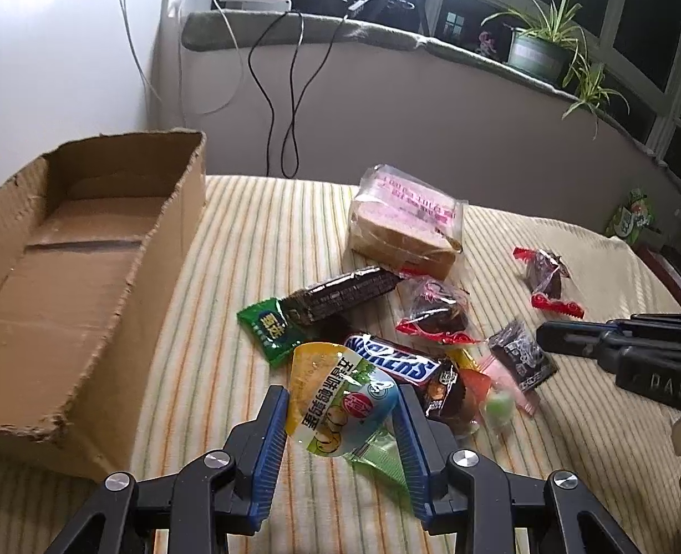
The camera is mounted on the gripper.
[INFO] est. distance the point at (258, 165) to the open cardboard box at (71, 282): 515 millimeters
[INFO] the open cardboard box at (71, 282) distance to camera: 178 millimeters
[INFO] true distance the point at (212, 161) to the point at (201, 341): 552 millimeters
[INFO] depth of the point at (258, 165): 642 millimeters
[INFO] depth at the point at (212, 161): 623 millimeters
